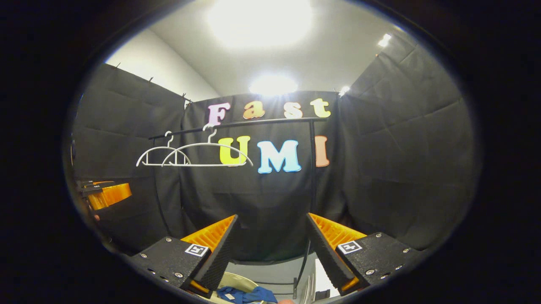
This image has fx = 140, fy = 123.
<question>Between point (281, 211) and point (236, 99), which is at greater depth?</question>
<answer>Point (236, 99), I'd say.</answer>
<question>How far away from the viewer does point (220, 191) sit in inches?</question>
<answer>I'd estimate 40.5 inches.</answer>
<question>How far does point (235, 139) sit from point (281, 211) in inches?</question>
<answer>32.1 inches or so.</answer>
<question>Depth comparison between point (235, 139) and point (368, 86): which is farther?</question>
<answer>Point (235, 139), by depth.</answer>
